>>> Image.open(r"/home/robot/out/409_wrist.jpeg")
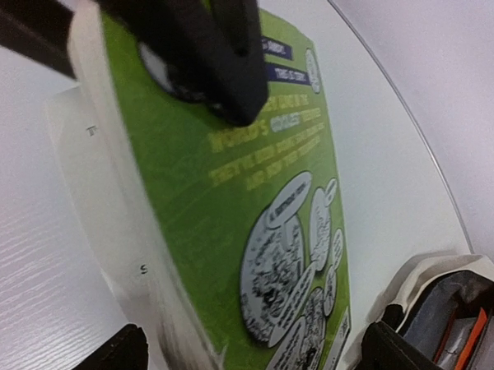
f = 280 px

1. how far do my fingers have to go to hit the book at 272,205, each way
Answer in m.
Right 0.002m, up 0.051m and forward 0.008m
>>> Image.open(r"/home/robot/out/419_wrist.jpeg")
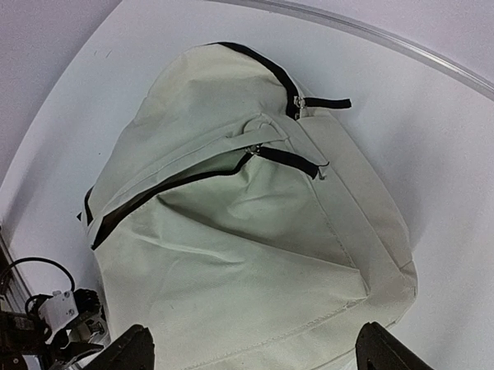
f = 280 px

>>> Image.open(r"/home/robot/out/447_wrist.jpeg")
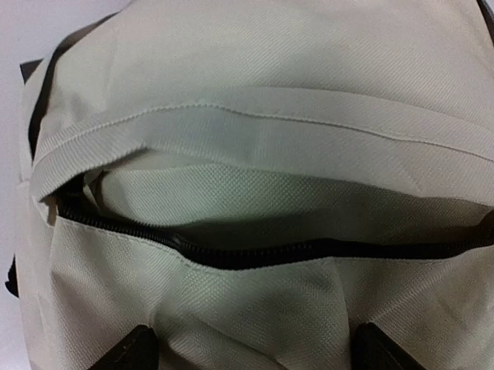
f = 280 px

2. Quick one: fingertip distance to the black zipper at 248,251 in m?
0.036m
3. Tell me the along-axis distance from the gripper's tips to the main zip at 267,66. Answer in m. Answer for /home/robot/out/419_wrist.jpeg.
0.250m
